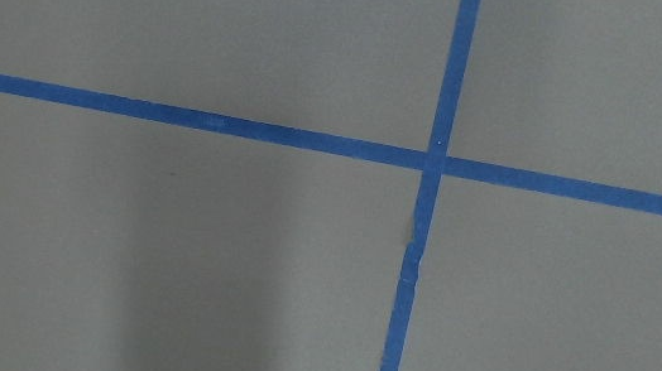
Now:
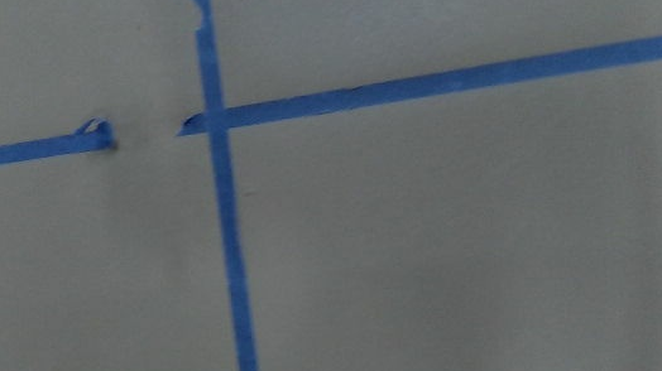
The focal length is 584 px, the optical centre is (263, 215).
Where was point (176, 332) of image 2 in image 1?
out of view
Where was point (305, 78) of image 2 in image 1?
out of view
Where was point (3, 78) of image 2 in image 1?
out of view
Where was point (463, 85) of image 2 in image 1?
out of view
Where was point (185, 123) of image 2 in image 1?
out of view
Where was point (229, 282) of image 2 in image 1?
out of view
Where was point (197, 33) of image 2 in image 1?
out of view
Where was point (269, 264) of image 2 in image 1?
out of view
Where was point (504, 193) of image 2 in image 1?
out of view
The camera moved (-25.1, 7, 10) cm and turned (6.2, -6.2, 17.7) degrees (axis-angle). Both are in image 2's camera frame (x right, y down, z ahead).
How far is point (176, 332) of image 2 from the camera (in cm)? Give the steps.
Match in image 1: out of view, so can't triangulate
Estimated depth ≈ 29.2 cm
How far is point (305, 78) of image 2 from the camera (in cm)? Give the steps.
Match in image 1: out of view, so can't triangulate
Estimated depth ≈ 27.8 cm
